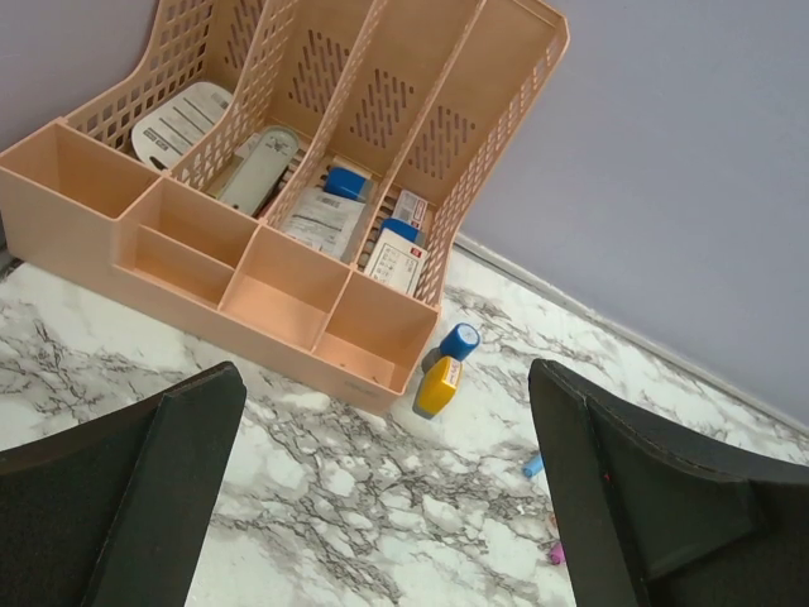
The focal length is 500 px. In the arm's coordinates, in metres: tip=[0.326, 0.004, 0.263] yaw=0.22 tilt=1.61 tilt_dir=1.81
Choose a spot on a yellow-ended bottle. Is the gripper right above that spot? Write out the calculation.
Yellow-ended bottle: pixel (439, 385)
Going straight down, the gripper lands at: (225, 576)
Gap right in the image ≈ 0.137 m
Gap up in the image ≈ 0.155 m
Image right, in the arm's axes = (cos(yaw), sin(yaw)) = (cos(0.22), sin(0.22)) = (0.976, 0.218)
Image up, in the arm's axes = (-sin(yaw), cos(yaw)) = (-0.218, 0.976)
Move = gap right × image right + gap up × image up = 0.137 × (0.976, 0.218) + 0.155 × (-0.218, 0.976) = (0.100, 0.181) m
Goal = tip + move = (0.326, 0.004) + (0.100, 0.181) = (0.426, 0.185) m
Length of the move = √(0.100² + 0.181²) = 0.207 m
Lined up (within 0.02 m)? 0.207 ≥ 0.02, so no
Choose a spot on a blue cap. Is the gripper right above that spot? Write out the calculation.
Blue cap: pixel (462, 340)
Going straight down, the gripper lands at: (225, 576)
Gap right in the image ≈ 0.152 m
Gap up in the image ≈ 0.195 m
Image right, in the arm's axes = (cos(yaw), sin(yaw)) = (cos(0.22), sin(0.22)) = (0.976, 0.218)
Image up, in the arm's axes = (-sin(yaw), cos(yaw)) = (-0.218, 0.976)
Move = gap right × image right + gap up × image up = 0.152 × (0.976, 0.218) + 0.195 × (-0.218, 0.976) = (0.106, 0.223) m
Goal = tip + move = (0.326, 0.004) + (0.106, 0.223) = (0.432, 0.227) m
Length of the move = √(0.106² + 0.223²) = 0.247 m
Lined up (within 0.02 m)? 0.247 ≥ 0.02, so no
